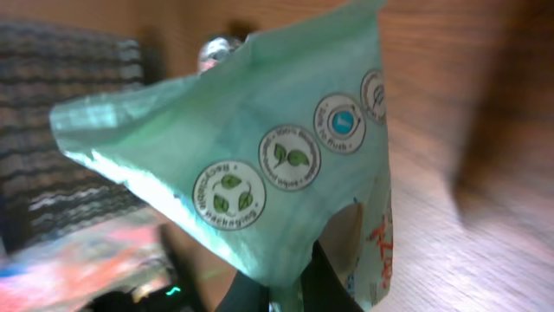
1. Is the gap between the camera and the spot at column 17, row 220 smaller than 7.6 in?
No.
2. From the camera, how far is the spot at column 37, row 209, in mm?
468
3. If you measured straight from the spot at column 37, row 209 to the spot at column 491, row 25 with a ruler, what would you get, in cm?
62
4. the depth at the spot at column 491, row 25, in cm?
12
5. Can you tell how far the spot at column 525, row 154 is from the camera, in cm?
11
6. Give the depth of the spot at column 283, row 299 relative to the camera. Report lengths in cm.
6
